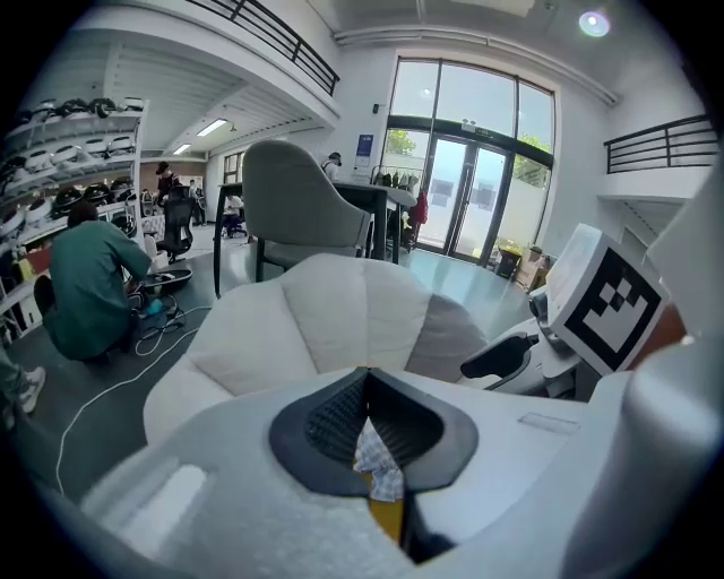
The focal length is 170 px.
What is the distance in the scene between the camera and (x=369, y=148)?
277.4 cm

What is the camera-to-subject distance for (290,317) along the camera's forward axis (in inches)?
14.53

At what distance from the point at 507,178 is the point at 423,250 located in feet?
7.47

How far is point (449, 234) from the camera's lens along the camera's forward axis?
3172 millimetres

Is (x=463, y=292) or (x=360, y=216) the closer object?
(x=360, y=216)

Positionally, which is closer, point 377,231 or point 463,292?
point 377,231

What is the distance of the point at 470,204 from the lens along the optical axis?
9.314ft

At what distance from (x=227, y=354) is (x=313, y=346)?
0.614ft

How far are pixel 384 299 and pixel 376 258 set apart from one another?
0.21 metres

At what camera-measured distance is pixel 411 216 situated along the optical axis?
9.221 feet

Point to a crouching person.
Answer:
(85, 283)

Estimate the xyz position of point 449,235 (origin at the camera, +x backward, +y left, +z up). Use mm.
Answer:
(-3180, -1724, 1023)

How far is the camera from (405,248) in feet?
10.55

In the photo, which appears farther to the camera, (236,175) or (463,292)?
(236,175)

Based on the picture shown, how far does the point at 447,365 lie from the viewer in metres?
0.45

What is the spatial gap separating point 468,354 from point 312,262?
1.742 ft

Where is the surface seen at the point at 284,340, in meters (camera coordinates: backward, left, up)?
(-0.334, 0.169, -0.116)

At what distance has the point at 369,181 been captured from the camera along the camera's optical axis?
301.5cm
